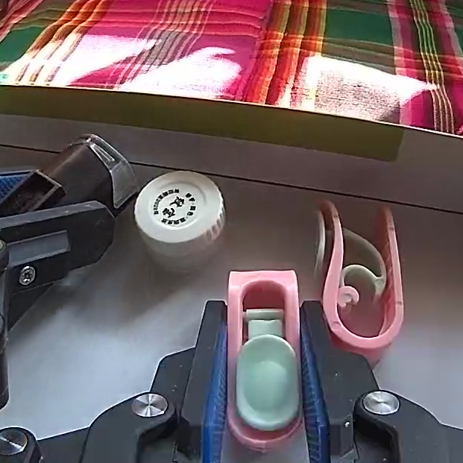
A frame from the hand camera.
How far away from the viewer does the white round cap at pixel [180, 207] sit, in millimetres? About 133 mm
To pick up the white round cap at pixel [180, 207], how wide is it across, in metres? About 0.025 m
